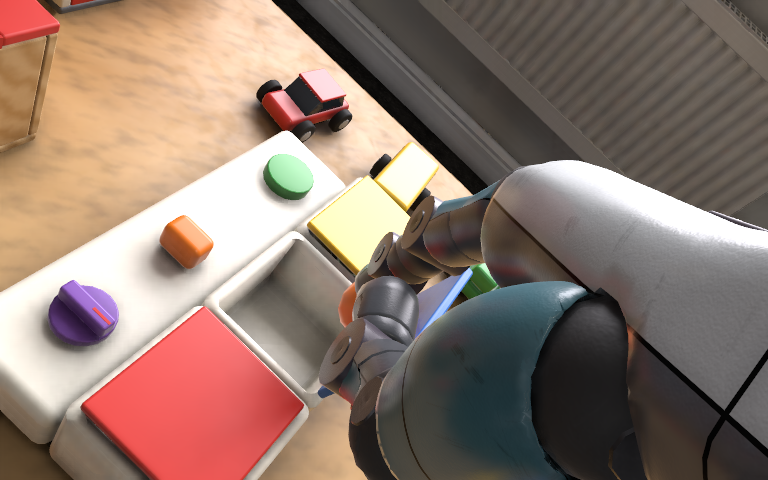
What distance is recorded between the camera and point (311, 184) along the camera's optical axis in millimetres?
493

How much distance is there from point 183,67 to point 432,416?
527mm

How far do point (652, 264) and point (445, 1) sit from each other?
1.46 metres

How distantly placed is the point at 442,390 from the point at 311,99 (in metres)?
0.50

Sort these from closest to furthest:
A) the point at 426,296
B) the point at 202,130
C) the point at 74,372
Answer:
the point at 74,372 < the point at 426,296 < the point at 202,130

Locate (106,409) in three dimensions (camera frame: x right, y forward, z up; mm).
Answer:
(-136, 301, -83)

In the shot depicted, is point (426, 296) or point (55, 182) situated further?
point (55, 182)

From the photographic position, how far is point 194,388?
0.33m

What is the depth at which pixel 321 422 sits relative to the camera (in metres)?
0.44

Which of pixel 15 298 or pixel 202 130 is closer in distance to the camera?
pixel 15 298

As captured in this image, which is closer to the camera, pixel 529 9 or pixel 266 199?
pixel 266 199

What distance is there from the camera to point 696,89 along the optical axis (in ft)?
4.18

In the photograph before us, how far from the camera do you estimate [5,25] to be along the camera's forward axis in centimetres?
34.8

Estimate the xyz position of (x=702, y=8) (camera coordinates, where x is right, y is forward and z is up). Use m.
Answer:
(0.618, 1.196, 0.449)

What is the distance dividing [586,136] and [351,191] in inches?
42.47

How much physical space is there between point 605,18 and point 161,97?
1.06 meters

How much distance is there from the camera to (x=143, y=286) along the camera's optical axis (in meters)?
0.38

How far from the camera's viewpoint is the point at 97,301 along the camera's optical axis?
351 millimetres

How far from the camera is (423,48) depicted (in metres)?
1.62

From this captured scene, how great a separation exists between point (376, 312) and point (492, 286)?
1.258ft

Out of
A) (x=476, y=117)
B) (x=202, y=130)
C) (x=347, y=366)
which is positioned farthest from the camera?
(x=476, y=117)

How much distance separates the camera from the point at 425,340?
0.12 m

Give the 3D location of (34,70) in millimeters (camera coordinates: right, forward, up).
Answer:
(-217, 383, 105)
